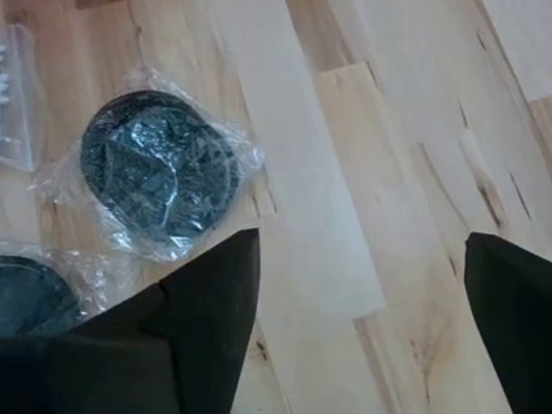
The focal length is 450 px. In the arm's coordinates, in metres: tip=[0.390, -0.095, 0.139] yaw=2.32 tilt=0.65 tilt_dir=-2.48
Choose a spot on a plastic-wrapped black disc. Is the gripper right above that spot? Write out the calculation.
Plastic-wrapped black disc: at (159, 162)
Spot straight below the gripper: (320, 279)
Gap right in the picture: about -0.092 m
Gap up in the picture: about 0.062 m
Picture right, in the arm's axes = (cos(yaw), sin(yaw)) = (cos(2.32), sin(2.32)) = (-0.681, 0.732)
Picture up, in the arm's axes = (-sin(yaw), cos(yaw)) = (-0.732, -0.681)
Move = gap right * picture right + gap up * picture up = -0.092 * (-0.681, 0.732) + 0.062 * (-0.732, -0.681) = (0.017, -0.110) m
New position = tip + move = (0.390, -0.095) + (0.017, -0.110) = (0.407, -0.205) m
Distance to move = sqrt(0.017^2 + (-0.110)^2) = 0.111 m
Lined up (within 0.02 m)? 0.111 >= 0.02, so no
